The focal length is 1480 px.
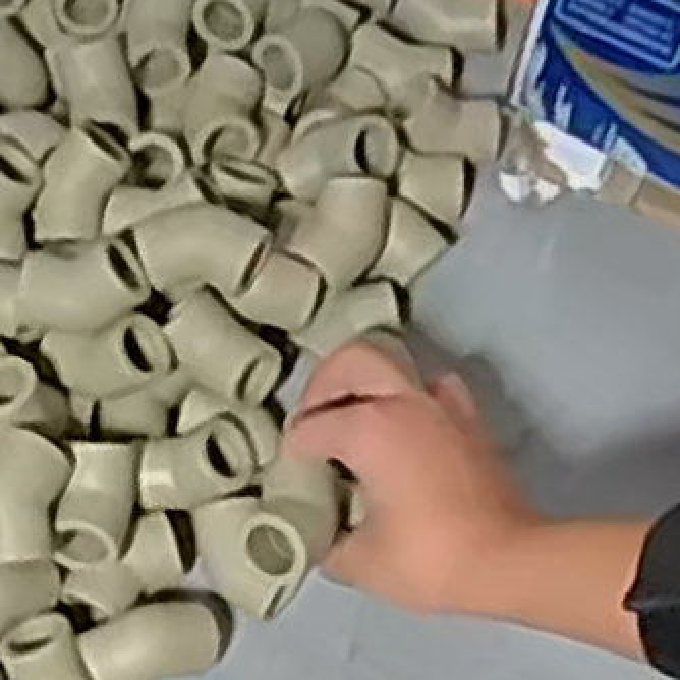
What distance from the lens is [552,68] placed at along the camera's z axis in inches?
23.50

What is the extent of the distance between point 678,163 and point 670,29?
0.207 ft

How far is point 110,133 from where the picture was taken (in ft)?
1.963

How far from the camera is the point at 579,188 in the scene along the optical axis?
0.639 m

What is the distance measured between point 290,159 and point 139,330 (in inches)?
4.30

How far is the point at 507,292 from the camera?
67.0cm

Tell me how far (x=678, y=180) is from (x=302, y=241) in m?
0.148

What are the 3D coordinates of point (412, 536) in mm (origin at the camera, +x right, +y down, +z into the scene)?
(23, 64, 486)

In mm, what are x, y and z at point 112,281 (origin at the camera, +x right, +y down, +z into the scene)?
(-81, -21, 530)

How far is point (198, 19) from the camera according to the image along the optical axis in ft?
2.100

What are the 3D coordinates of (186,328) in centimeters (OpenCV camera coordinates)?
(-5.8, -0.4, 56.3)

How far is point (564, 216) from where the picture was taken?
65.3 centimetres

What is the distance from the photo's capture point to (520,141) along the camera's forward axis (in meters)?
0.651

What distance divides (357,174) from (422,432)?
0.475 ft

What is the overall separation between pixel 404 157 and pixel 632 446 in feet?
0.492

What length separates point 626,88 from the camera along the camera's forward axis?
1.924ft

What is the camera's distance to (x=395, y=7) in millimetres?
689

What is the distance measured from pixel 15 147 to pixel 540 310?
0.792 ft
